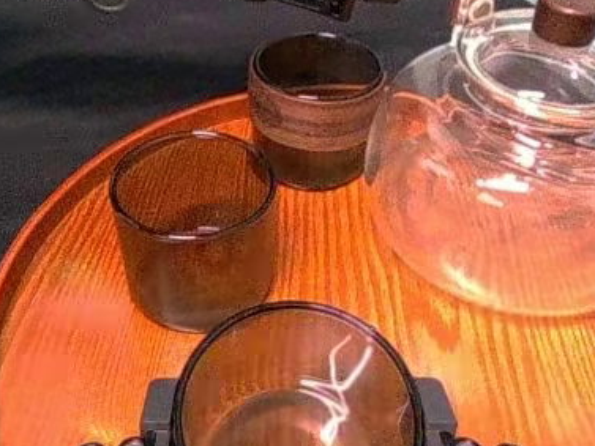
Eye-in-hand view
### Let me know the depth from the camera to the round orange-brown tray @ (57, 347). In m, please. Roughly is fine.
The depth of the round orange-brown tray @ (57, 347) is 0.25 metres.

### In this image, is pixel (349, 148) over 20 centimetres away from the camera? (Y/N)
Y

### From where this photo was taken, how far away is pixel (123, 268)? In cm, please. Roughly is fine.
The camera sees pixel (123, 268) at a depth of 29 centimetres.

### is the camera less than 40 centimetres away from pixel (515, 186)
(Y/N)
Y

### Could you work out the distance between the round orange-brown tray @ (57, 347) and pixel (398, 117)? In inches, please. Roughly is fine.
The direct distance between the round orange-brown tray @ (57, 347) and pixel (398, 117) works out to 7 inches.

